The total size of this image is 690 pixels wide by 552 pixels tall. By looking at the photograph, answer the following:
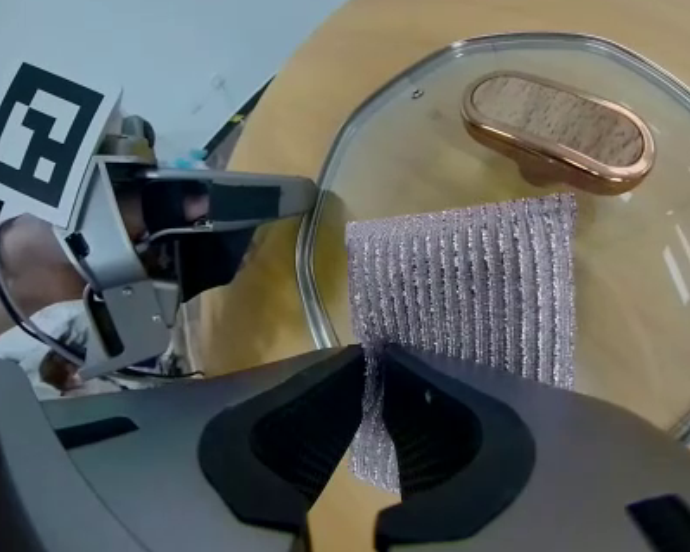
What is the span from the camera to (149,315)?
4.94 inches

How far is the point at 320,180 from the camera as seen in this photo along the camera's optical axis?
7.38 inches

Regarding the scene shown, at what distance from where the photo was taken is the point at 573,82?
107mm

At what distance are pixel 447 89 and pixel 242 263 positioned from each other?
0.220 metres

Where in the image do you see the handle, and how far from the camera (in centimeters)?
(559, 125), 5.8 centimeters

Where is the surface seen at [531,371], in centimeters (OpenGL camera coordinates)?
(7.0, -4.0, -8.7)

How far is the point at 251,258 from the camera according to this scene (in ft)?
0.713

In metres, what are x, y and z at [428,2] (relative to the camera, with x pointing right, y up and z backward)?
(0.094, 0.319, -0.196)

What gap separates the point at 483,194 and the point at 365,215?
75mm

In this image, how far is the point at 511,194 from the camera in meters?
0.124

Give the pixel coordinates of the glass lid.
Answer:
[673,284]

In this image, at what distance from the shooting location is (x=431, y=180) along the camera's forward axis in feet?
0.490

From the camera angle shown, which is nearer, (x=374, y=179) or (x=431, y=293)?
(x=431, y=293)

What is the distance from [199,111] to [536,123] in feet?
7.218

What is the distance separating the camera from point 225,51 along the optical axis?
128.8 centimetres

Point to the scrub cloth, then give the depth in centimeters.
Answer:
[474, 284], 9.5 centimeters

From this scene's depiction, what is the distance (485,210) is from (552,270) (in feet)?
0.114

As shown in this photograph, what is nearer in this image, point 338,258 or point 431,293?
point 431,293

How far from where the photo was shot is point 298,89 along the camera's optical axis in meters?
0.257

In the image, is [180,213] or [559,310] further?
[180,213]
